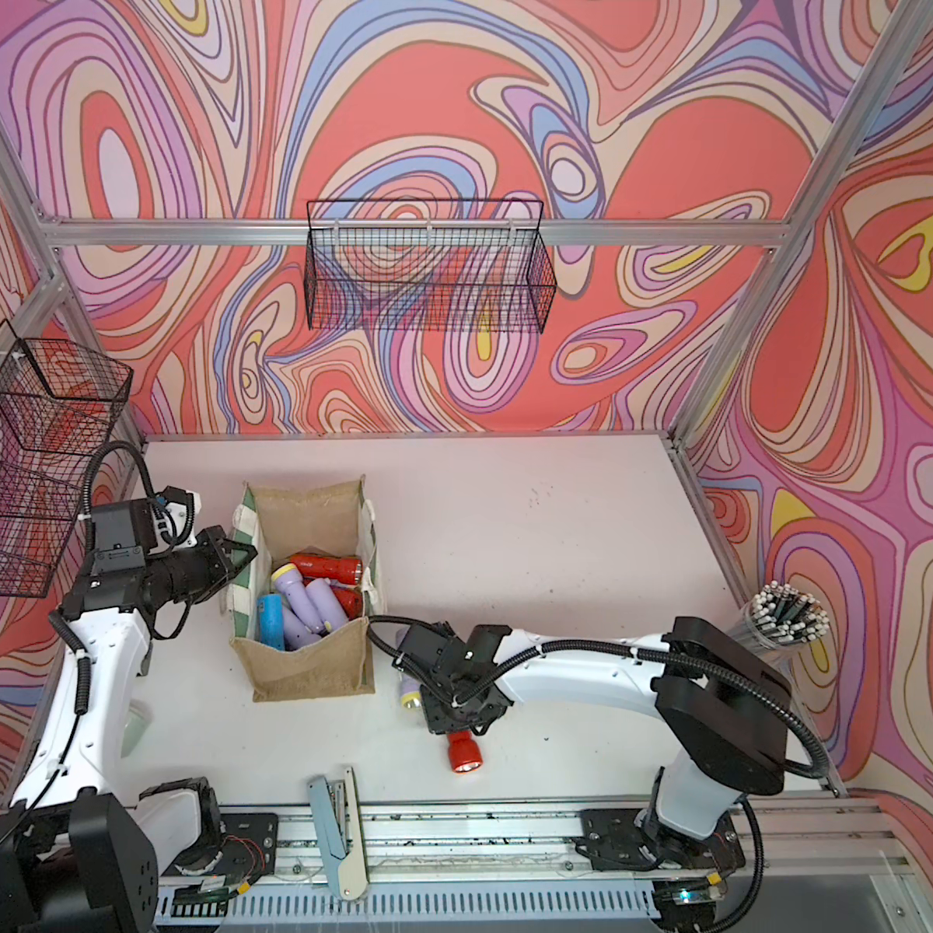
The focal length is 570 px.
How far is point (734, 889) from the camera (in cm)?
71.5
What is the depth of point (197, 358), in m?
1.113
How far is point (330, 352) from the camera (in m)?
1.106
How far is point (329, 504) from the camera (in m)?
0.861
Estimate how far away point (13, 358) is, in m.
0.807
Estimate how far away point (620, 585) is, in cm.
100.2
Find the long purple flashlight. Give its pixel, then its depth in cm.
(317, 598), 88.6 cm
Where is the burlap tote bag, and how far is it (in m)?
(304, 610), 0.897 m
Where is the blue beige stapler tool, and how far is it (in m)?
(337, 802), 0.762 m
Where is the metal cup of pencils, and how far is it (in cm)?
(781, 612), 80.1 cm
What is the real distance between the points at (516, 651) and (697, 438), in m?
0.862
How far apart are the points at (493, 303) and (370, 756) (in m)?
0.784
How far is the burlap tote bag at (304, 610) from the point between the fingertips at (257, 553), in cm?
15.2
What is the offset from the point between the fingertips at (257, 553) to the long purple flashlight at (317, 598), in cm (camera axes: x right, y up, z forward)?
7.3, -8.0, 9.1
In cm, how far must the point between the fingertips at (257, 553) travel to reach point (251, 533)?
3.6
